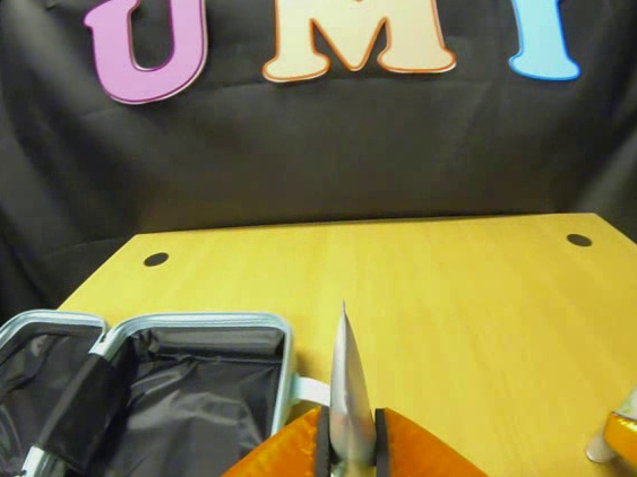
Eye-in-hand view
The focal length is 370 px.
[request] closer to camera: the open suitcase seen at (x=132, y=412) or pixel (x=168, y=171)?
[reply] the open suitcase seen at (x=132, y=412)
